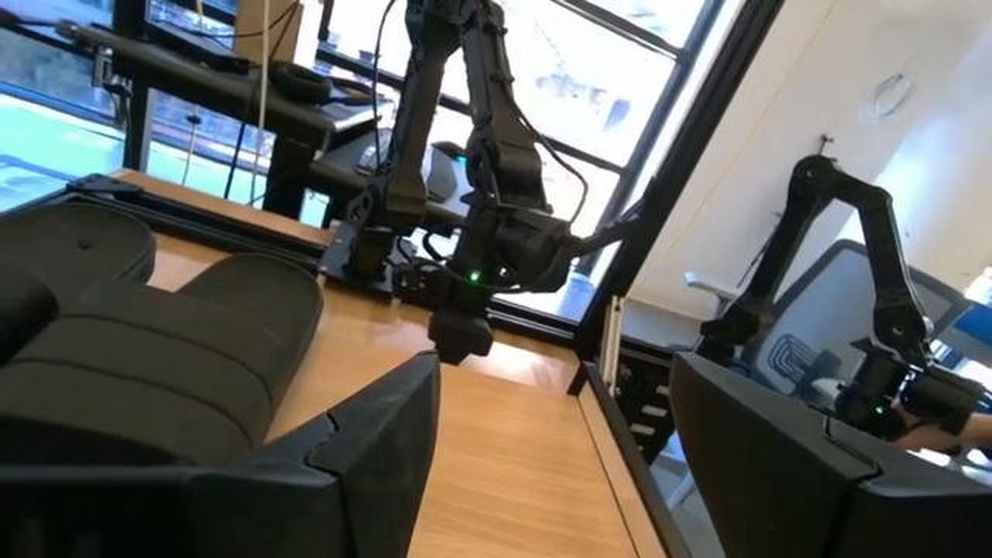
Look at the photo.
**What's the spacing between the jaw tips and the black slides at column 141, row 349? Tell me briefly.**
Approximately 7 in.

